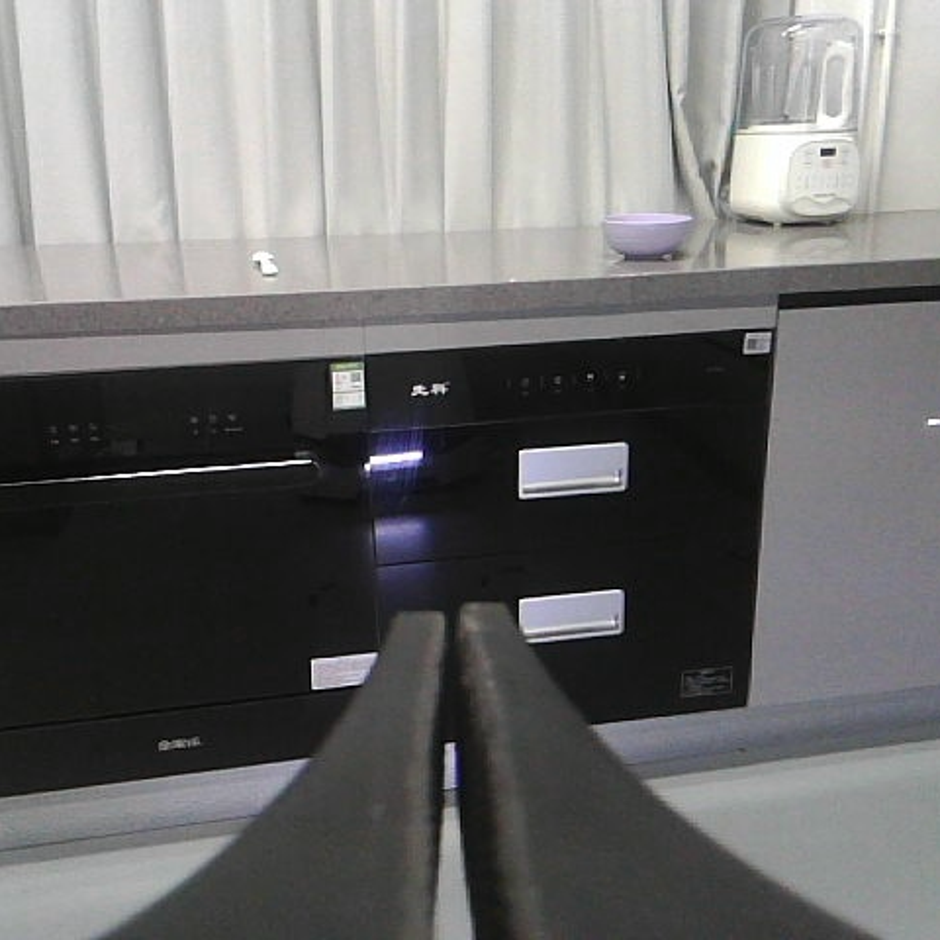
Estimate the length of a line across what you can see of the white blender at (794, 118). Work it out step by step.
Physical span: about 22.4 cm
Endpoints: (736, 118), (855, 120)
Span in pixels = sqrt((855 - 736)^2 + (120 - 118)^2) = 119 px
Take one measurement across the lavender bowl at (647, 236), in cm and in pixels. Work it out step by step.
Physical span: about 11.3 cm
Endpoints: (606, 236), (686, 236)
Span in pixels = 686 - 606 = 80 px
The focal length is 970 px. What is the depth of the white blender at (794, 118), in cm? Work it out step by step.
Distance = focal length * physical span / span in pixels = 970 * 22.4 / 119 = 182.6 cm
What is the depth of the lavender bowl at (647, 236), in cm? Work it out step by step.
Distance = focal length * physical span / span in pixels = 970 * 11.3 / 80 = 137.0 cm
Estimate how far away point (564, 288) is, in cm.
129.2
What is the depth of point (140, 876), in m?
1.384
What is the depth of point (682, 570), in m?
1.472
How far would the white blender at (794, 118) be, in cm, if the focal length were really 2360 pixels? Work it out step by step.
Distance = focal length * physical span / span in pixels = 2360 * 22.4 / 119 = 444.2 cm
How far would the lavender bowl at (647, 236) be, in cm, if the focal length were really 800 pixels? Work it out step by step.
Distance = focal length * physical span / span in pixels = 800 * 11.3 / 80 = 113.0 cm
